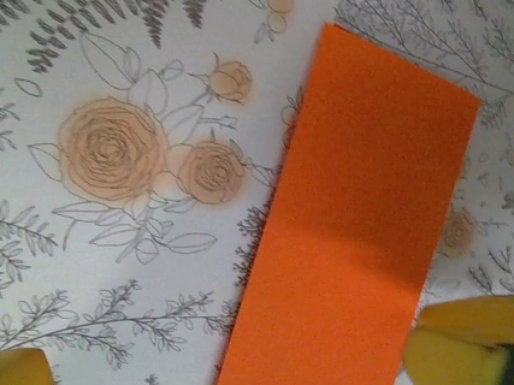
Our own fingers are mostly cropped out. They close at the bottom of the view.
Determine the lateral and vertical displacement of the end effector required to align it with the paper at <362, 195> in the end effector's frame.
Right by 4.1 centimetres / down by 2.9 centimetres

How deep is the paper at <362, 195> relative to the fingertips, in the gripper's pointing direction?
13.9 centimetres

